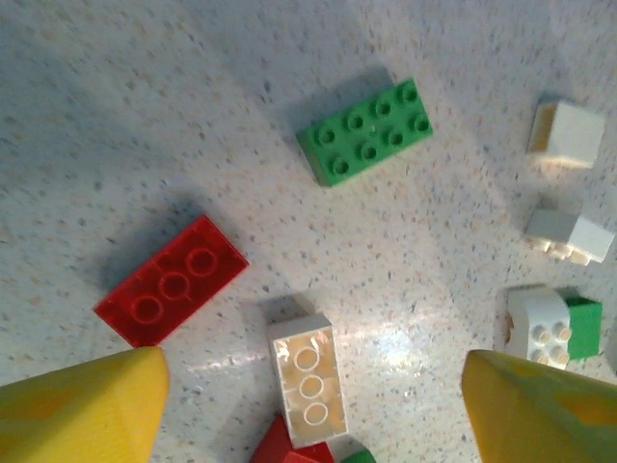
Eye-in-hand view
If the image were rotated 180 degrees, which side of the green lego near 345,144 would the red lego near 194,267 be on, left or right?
right
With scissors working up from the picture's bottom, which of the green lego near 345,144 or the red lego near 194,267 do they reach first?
the red lego
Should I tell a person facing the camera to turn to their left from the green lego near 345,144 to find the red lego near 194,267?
no
